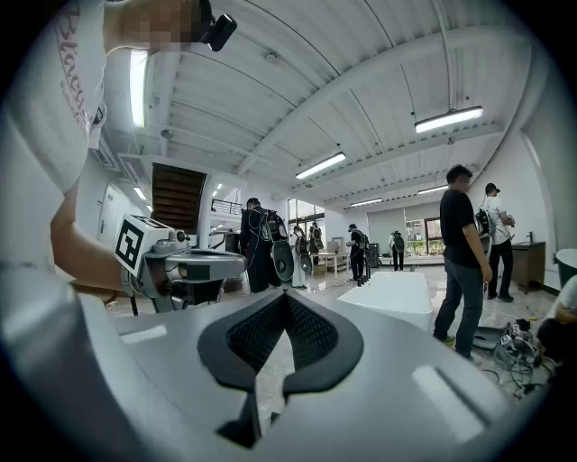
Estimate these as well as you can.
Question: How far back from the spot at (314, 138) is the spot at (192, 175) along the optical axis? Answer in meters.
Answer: 0.8

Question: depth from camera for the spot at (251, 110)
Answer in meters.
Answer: 1.5

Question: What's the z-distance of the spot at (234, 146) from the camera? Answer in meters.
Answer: 2.2

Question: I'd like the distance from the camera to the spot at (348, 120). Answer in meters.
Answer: 1.7

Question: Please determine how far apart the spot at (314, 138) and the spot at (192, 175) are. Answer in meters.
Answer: 3.0

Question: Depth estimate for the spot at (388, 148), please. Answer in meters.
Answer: 2.1

